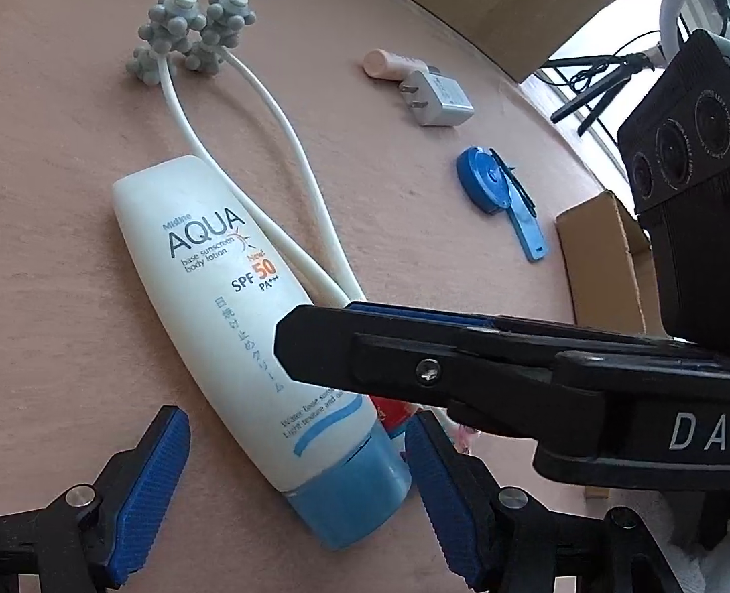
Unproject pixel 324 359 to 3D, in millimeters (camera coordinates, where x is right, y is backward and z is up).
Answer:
(-9, -91, -14)

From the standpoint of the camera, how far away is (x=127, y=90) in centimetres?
13.6

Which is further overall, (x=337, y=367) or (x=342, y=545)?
(x=342, y=545)

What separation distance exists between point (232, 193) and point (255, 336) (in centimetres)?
5.3

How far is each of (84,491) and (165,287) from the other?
2.51 inches

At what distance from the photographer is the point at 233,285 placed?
116 millimetres

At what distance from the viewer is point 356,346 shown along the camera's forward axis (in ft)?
0.285

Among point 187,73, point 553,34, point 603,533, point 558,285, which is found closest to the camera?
point 603,533

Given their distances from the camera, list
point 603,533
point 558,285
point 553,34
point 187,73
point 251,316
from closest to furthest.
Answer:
point 603,533 → point 251,316 → point 187,73 → point 558,285 → point 553,34

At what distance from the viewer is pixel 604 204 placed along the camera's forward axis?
0.312 metres

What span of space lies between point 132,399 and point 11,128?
11.2 centimetres

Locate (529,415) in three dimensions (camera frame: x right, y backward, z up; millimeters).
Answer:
(30, -69, -21)

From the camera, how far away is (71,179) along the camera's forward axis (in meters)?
0.114

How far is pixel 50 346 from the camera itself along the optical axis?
9.7cm

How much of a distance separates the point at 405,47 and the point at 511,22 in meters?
0.200

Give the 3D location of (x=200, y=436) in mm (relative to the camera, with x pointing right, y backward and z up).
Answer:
(-51, -120, -45)

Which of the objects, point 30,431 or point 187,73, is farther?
point 187,73

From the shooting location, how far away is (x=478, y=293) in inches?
9.38

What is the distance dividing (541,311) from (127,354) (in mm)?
268

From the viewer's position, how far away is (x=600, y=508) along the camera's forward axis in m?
0.283

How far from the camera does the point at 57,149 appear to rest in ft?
0.368

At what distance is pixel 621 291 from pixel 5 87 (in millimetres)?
401
